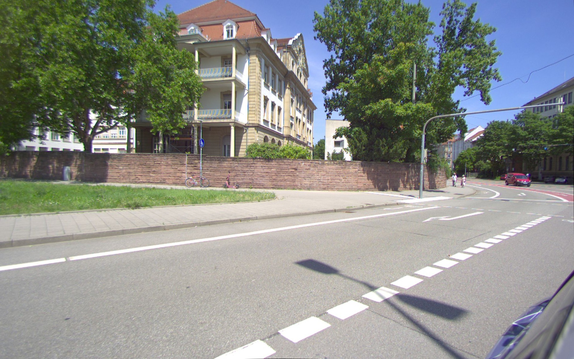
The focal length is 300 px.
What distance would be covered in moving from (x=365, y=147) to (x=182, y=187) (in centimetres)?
1388

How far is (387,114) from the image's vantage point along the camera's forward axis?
2275 centimetres

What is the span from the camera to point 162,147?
34115 millimetres

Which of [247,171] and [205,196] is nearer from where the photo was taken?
[205,196]

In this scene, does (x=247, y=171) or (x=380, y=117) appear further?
(x=380, y=117)

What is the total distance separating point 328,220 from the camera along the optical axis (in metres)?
9.62

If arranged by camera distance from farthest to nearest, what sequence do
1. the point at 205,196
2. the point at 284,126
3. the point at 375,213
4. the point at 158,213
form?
the point at 284,126
the point at 205,196
the point at 375,213
the point at 158,213

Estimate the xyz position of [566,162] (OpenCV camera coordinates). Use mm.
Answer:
(60052, -2798, 62841)

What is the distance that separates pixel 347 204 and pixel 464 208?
5210 mm

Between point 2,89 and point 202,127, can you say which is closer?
point 2,89

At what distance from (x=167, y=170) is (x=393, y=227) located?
17885 millimetres

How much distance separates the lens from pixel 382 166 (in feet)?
79.4

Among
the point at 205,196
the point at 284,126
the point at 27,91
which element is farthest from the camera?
the point at 284,126

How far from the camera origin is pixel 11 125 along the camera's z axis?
86.2 feet

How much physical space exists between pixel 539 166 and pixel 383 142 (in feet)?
243

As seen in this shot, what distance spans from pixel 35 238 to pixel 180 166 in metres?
15.8

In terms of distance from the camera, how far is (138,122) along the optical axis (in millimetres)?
34066

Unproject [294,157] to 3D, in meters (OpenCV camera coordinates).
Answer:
(0.91, -1.36, 22.82)

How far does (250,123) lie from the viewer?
33535mm

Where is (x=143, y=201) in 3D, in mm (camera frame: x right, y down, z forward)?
(-4987, 867, 10562)

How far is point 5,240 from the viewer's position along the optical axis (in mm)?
5917

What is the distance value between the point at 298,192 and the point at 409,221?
9614mm

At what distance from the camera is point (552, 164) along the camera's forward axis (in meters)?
67.7
